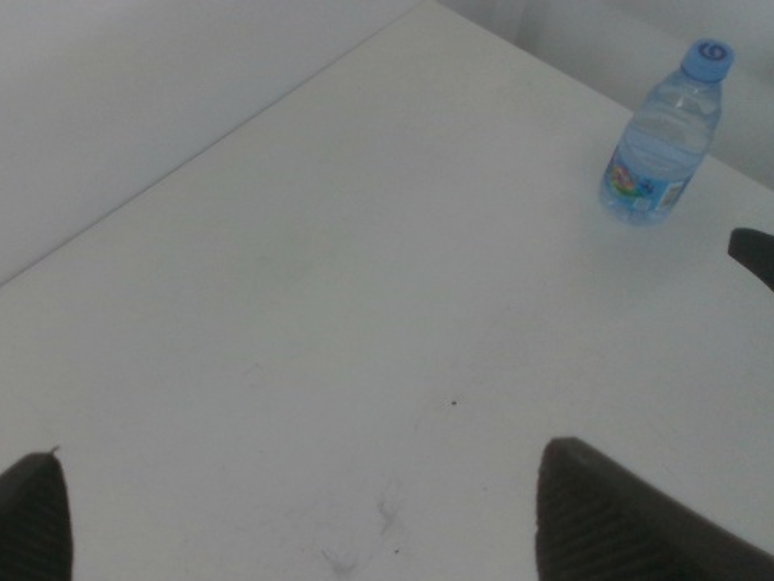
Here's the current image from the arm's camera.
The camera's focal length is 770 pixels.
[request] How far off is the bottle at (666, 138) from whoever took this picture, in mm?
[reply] 568 millimetres
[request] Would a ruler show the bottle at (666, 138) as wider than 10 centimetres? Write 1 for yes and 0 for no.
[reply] 0
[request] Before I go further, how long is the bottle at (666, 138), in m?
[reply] 0.149 metres
